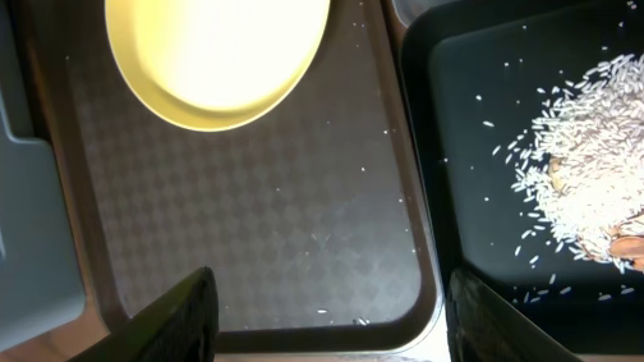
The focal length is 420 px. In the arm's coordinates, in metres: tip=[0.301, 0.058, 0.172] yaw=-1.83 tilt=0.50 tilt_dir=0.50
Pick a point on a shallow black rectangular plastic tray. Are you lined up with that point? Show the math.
Shallow black rectangular plastic tray: pixel (483, 91)
Spot straight below the gripper: (425, 193)
Offset right in the picture ≈ 0.031 m
Offset up in the picture ≈ 0.061 m
Picture right, in the arm's axes = (cos(yaw), sin(yaw)) = (cos(-1.83), sin(-1.83)) = (-0.256, -0.967)
Picture up, in the arm's axes = (-sin(yaw), cos(yaw)) = (0.967, -0.256)
Move = offset right * picture right + offset up * picture up = 0.031 * (-0.256, -0.967) + 0.061 * (0.967, -0.256) = (0.051, -0.046) m
Goal = tip + move = (0.301, 0.058) + (0.051, -0.046) = (0.352, 0.012) m
Distance to move = sqrt(0.051^2 + (-0.046)^2) = 0.069 m
Lined up (within 0.02 m)? 0.069 >= 0.02, so no
